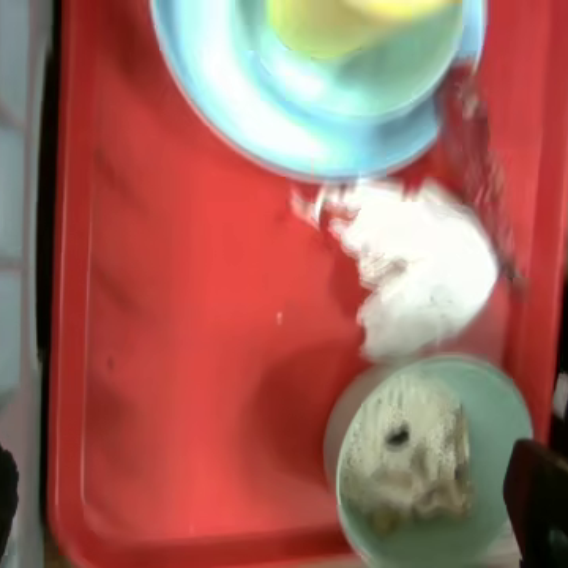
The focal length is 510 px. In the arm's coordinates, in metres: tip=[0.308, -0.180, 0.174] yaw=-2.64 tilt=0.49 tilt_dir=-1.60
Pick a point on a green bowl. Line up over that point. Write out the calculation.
Green bowl: at (440, 543)
Going straight down, the gripper lands at: (169, 336)
Gap right in the picture ≈ 0.158 m
Gap up in the picture ≈ -0.126 m
Picture right, in the arm's axes = (cos(yaw), sin(yaw)) = (cos(-2.64), sin(-2.64)) = (-0.877, -0.481)
Picture up, in the arm's axes = (-sin(yaw), cos(yaw)) = (0.481, -0.877)
Move = gap right × picture right + gap up × picture up = 0.158 × (-0.877, -0.481) + (-0.126) × (0.481, -0.877) = (-0.199, 0.035) m
Target = tip + move = (0.308, -0.180) + (-0.199, 0.035) = (0.109, -0.145) m
Length of the move = √((-0.199)² + 0.035²) = 0.202 m
Lined up before the move (within 0.02 m)? 0.202 ≥ 0.02, so no
